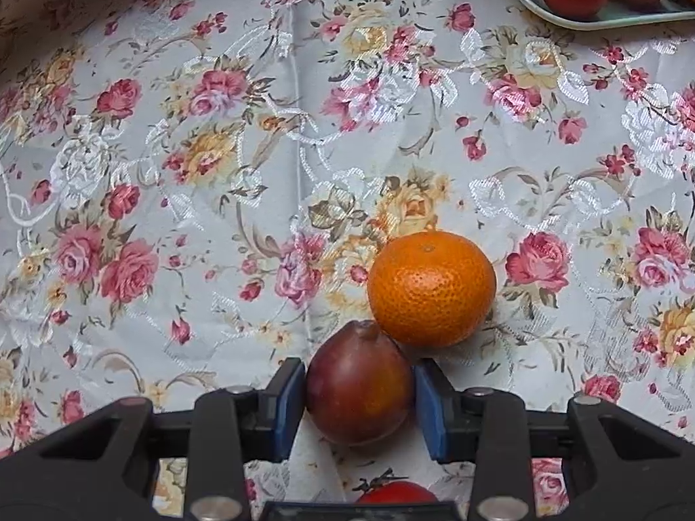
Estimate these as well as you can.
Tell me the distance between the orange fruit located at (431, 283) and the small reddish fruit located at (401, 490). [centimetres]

6.4 centimeters

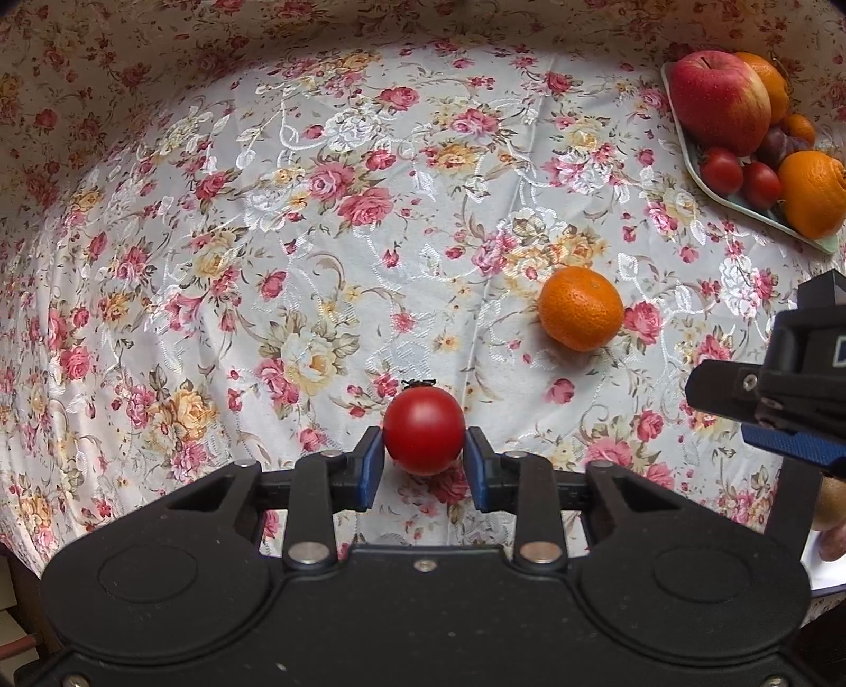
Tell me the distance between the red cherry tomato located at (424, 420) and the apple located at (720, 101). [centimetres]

25.0 centimeters

